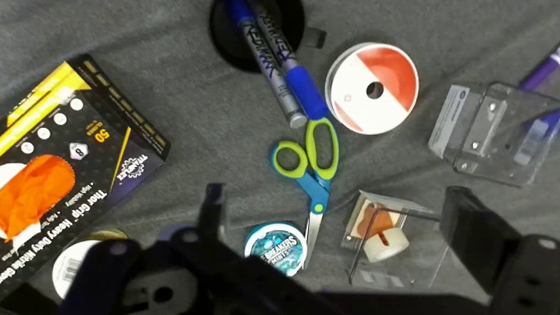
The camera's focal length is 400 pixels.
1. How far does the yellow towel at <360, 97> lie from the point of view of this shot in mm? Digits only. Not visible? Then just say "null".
null
2. camera to the spot at <90, 119> distance pls
I need it in mm. Digits only.
380
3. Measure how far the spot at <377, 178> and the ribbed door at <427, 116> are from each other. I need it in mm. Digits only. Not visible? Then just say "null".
null
4. Give a pixel on a small white roll, and its distance along the optical axis in mm. Not visible? Then just say "null".
<392, 246>, 497mm
